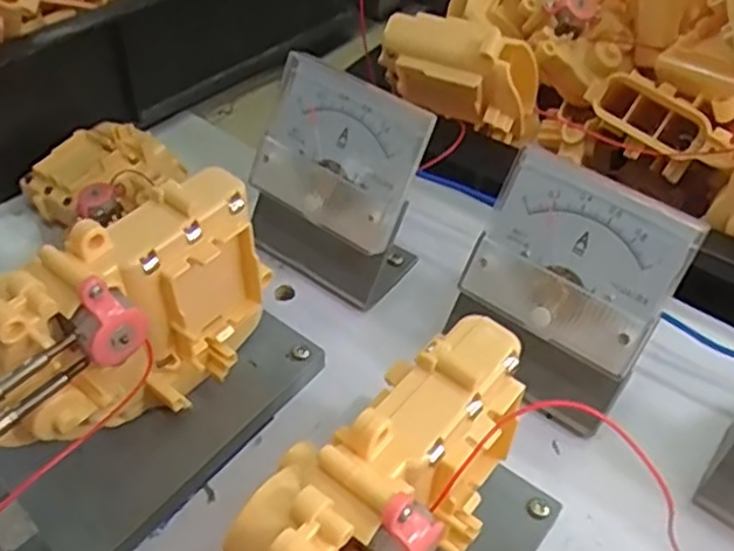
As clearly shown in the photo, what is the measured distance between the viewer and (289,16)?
21.26 inches

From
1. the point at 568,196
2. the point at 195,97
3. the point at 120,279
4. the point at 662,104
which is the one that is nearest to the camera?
the point at 120,279

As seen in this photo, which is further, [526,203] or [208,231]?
[526,203]

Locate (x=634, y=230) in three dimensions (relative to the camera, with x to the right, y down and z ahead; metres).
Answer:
(0.085, -0.014, 0.234)

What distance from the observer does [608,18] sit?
0.384 meters

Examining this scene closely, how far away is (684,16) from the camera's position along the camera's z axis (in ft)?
1.195

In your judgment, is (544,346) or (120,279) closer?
(120,279)

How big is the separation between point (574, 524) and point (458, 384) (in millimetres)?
92

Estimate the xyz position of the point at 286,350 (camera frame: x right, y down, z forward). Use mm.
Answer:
(-29, 28, 268)

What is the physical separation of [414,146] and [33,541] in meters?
0.172

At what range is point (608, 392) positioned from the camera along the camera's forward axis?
0.246m

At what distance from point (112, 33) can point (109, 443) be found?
273 mm

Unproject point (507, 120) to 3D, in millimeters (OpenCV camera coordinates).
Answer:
(65, -72, 339)

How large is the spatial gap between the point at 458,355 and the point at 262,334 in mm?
108

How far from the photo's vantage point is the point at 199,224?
0.220 meters

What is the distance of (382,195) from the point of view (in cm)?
27.1

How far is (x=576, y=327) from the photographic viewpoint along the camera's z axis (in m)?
0.247

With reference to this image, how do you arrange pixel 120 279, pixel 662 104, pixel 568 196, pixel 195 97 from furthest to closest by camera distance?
pixel 195 97, pixel 662 104, pixel 568 196, pixel 120 279

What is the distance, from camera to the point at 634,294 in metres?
0.236

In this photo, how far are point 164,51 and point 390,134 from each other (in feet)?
0.878

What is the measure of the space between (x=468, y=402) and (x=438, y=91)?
0.203 meters

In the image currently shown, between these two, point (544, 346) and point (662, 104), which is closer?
point (544, 346)

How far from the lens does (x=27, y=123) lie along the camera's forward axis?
1.420 feet
